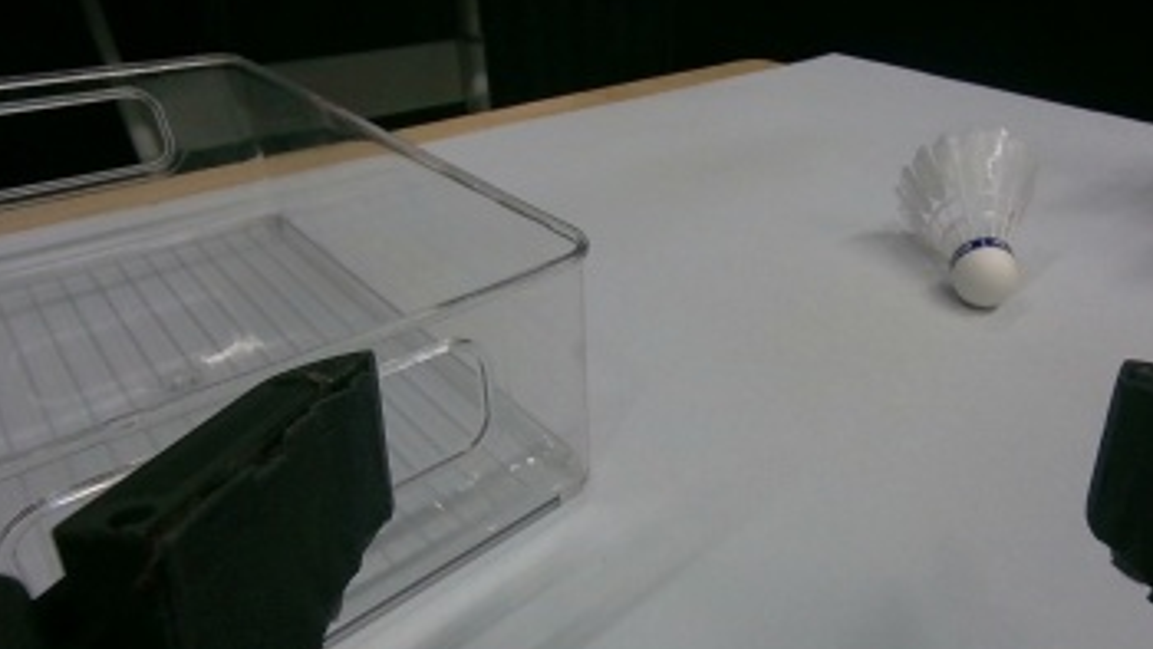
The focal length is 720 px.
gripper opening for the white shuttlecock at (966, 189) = 5.1 centimeters
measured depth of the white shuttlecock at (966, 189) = 32.2 centimeters
